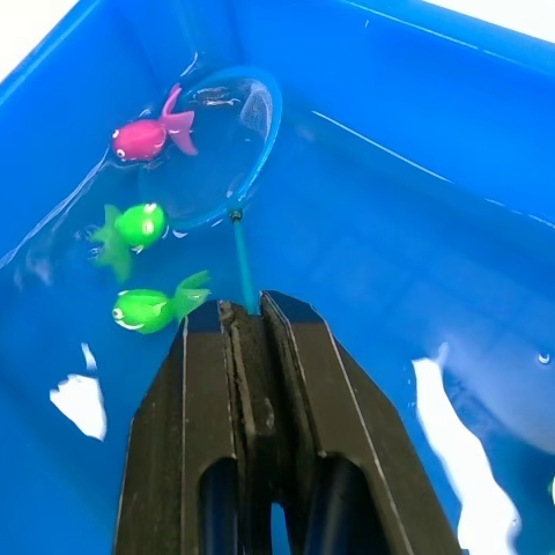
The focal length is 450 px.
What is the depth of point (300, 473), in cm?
6.0
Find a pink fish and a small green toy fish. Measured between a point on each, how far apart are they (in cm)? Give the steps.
Pink fish: at (140, 139), depth ≈ 19.2 cm
Small green toy fish: at (138, 228), depth ≈ 17.5 cm
Gap across the image ≈ 4.0 cm
Depth gap = 19.2 − 17.5 = 1.7 cm
Straight-line distance = √(gap across the image² + depth gap²) = √(4.0² + 1.7²) = 4.3 cm
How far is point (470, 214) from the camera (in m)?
0.156
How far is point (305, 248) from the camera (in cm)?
16.8
